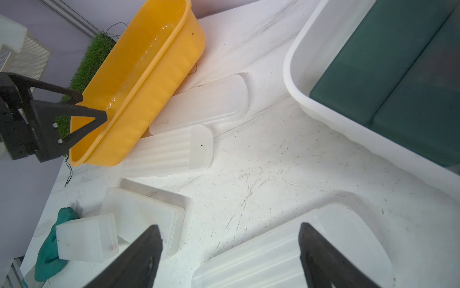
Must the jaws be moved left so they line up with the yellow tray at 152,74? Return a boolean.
true
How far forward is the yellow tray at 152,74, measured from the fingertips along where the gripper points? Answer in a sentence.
Moving straight along its axis, the tool tip reaches the level of the yellow tray at 152,74 after 0.24m.
